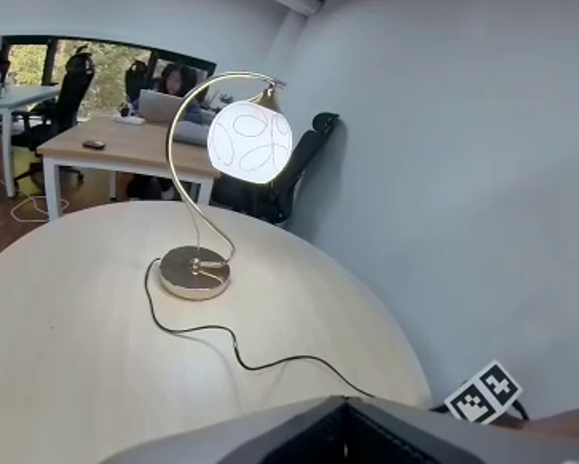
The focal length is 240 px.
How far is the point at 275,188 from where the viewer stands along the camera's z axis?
1.698 m

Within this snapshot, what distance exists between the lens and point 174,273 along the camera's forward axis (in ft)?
1.544

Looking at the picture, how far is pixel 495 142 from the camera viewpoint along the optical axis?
0.679 metres

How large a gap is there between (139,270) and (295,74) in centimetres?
275.1

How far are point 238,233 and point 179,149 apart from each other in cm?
77.4

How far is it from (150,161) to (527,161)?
1.398 metres

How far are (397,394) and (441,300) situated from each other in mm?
528

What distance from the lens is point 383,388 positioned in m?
0.389

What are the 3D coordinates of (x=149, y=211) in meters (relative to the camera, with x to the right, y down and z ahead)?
(-0.397, -0.069, 0.670)

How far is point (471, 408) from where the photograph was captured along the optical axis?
8.11 inches

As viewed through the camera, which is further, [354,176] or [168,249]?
[354,176]

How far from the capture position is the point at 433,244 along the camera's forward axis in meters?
0.849

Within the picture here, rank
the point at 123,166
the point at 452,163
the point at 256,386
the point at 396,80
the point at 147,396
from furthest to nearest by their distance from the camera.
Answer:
the point at 396,80, the point at 123,166, the point at 452,163, the point at 256,386, the point at 147,396

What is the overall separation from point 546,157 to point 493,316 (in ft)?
1.843

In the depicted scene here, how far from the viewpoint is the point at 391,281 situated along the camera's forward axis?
1.002m

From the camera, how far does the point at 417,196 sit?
3.150ft

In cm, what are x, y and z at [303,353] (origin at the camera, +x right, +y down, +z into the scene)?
(2.2, 23.1, 42.2)

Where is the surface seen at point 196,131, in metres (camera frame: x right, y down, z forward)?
(-0.539, -0.588, 1.395)

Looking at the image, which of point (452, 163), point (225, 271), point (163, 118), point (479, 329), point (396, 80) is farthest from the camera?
point (163, 118)

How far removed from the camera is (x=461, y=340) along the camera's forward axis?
65.1cm

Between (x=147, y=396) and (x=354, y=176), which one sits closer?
(x=147, y=396)

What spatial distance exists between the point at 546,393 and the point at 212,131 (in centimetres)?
103.4
